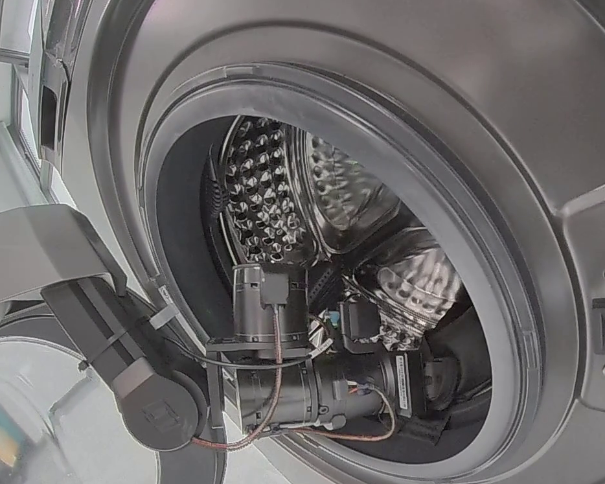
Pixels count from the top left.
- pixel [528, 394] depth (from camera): 11.4 centimeters
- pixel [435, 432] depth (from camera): 23.1 centimeters
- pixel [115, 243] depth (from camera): 36.3 centimeters
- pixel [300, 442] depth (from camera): 34.8 centimeters
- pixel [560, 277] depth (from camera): 9.4 centimeters
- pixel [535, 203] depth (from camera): 9.3 centimeters
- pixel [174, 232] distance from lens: 29.8 centimeters
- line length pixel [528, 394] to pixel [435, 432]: 14.8 centimeters
